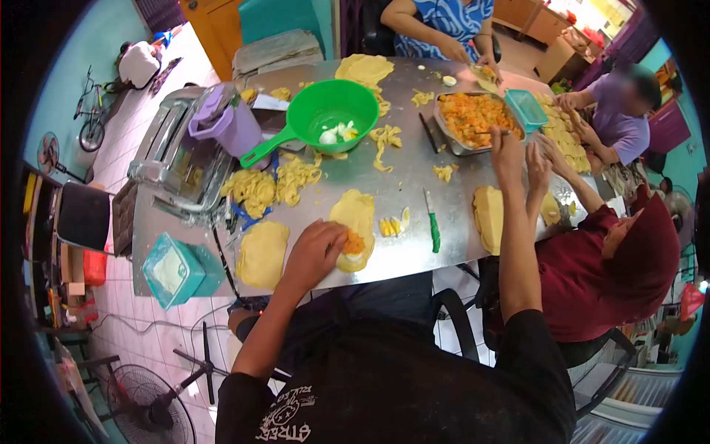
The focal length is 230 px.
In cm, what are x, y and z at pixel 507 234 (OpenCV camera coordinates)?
(25.8, 1.9, 35.4)

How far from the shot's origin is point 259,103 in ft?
1.73

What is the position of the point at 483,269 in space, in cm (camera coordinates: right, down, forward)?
(39.9, 15.0, 68.4)

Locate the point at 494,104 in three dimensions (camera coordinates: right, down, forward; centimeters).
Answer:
(39.8, -36.8, 54.5)

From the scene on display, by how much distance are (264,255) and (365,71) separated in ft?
1.92

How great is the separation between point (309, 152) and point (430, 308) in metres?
0.50

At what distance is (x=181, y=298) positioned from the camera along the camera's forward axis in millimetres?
377

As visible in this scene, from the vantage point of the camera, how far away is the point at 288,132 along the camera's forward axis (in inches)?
16.63

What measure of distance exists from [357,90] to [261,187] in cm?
30.8

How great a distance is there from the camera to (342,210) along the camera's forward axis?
1.614ft

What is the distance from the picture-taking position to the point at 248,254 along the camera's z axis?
0.45 m

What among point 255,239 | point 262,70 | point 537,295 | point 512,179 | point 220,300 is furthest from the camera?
point 220,300

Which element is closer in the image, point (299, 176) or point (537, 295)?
point (537, 295)

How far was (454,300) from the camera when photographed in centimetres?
50.5

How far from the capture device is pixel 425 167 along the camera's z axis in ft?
1.75

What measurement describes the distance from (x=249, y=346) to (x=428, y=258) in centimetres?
40.6

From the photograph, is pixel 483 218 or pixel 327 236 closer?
pixel 327 236

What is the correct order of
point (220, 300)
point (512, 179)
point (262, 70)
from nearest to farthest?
point (512, 179) → point (262, 70) → point (220, 300)

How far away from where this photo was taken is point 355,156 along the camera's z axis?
0.52 metres

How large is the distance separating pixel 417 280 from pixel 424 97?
1.758 feet

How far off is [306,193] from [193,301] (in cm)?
115.1

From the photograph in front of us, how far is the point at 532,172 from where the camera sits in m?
0.45

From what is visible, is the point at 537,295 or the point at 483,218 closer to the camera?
the point at 537,295
